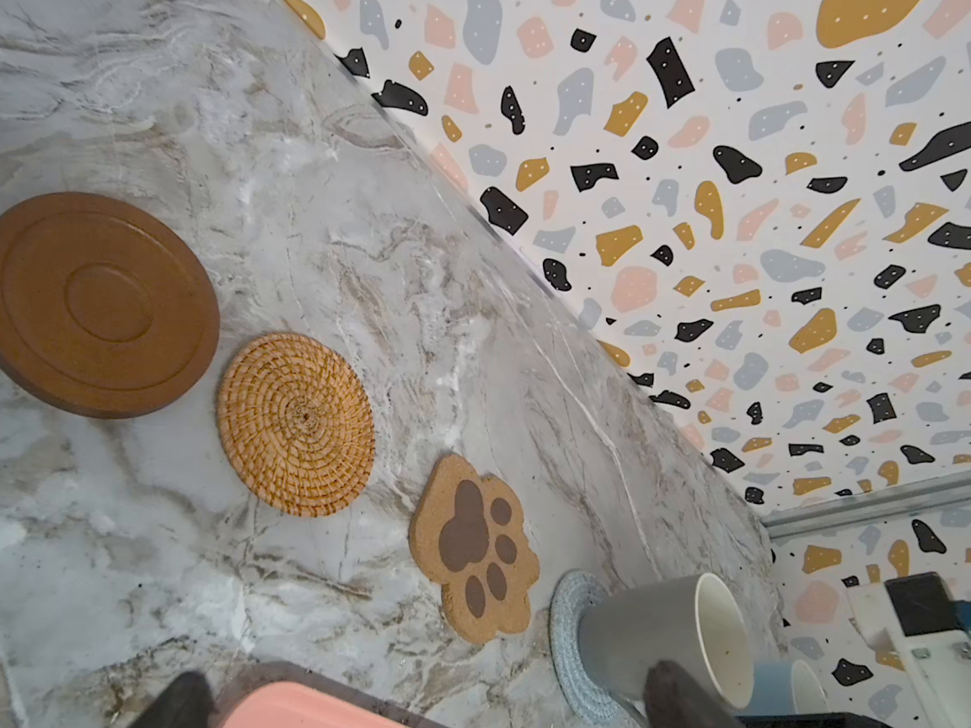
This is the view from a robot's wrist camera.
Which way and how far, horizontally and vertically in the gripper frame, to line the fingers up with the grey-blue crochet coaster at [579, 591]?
Right: 13.2 cm / down: 26.8 cm.
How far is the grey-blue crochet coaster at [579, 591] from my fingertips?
Approx. 41.3 cm.
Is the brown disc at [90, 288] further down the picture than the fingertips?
No.
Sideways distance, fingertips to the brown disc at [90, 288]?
Left: 16.0 cm.
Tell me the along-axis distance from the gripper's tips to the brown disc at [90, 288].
Approx. 20.7 cm.
